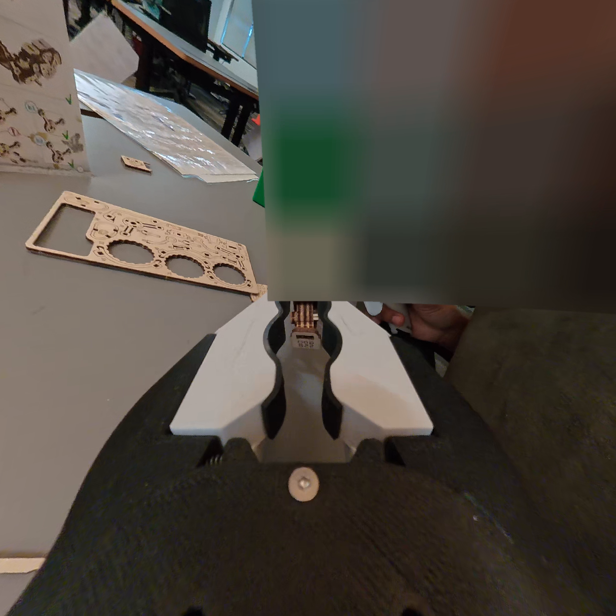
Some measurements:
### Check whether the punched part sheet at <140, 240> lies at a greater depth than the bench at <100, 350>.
Yes.

